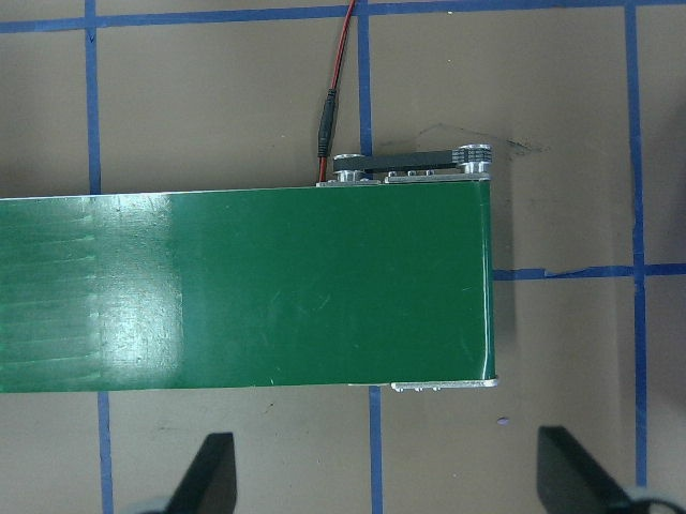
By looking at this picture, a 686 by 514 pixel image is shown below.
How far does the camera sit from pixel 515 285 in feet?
1.453

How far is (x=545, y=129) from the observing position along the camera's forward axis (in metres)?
0.440

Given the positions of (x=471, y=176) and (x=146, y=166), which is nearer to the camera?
(x=471, y=176)

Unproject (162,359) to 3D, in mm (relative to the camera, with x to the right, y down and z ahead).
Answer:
(-144, 81, 380)

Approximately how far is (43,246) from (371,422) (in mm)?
307

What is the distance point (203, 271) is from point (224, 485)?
0.865 ft

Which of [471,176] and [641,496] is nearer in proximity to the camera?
[471,176]

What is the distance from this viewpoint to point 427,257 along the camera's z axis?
0.378 meters

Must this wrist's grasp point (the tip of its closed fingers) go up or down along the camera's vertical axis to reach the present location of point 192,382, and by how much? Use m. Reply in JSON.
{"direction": "down", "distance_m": 0.039}

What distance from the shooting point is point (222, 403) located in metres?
0.447

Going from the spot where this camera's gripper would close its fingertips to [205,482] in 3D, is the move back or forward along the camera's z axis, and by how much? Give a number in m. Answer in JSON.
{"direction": "back", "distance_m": 0.043}

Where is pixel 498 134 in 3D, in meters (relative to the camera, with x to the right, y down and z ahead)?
(0.133, -0.106, 0.440)

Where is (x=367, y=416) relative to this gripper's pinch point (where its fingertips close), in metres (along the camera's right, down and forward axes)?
(0.005, 0.087, 0.288)

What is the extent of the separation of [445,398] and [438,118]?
0.825ft

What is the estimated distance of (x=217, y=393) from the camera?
1.465 feet

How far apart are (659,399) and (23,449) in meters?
0.579

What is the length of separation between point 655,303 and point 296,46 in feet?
1.295

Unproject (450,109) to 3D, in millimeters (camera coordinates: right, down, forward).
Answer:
(90, -128, 440)

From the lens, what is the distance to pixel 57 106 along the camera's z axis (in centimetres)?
44.1

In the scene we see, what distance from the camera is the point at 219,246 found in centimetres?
37.9

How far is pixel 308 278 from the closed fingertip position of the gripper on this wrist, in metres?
0.227

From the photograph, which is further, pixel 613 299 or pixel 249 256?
pixel 613 299

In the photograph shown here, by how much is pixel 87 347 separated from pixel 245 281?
13.3cm

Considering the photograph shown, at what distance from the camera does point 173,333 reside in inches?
14.97

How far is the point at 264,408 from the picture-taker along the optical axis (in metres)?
0.447
